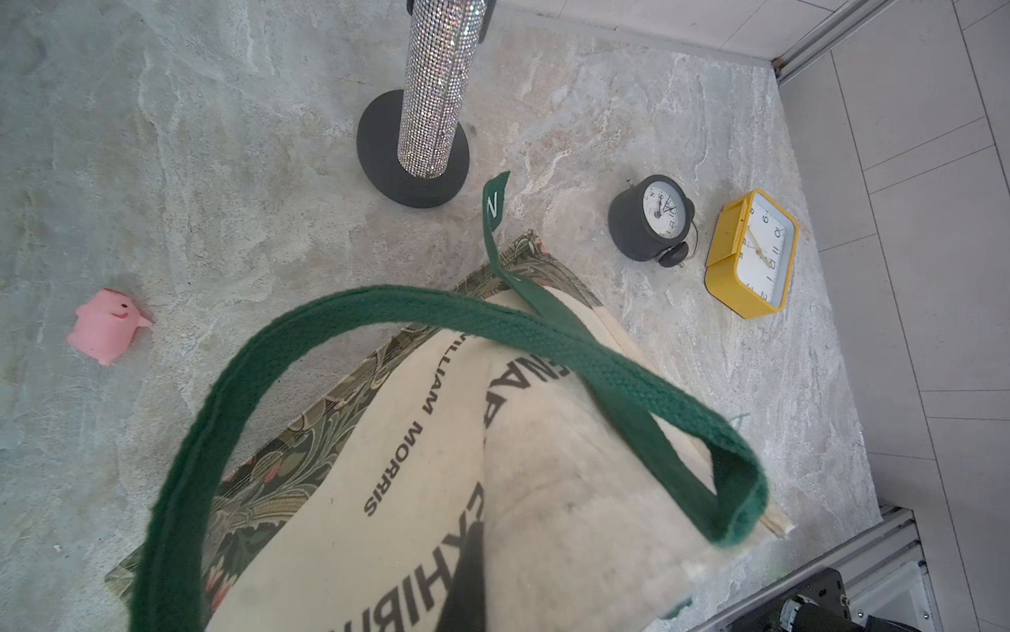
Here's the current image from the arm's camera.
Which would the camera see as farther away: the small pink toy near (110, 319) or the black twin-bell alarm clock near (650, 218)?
the black twin-bell alarm clock
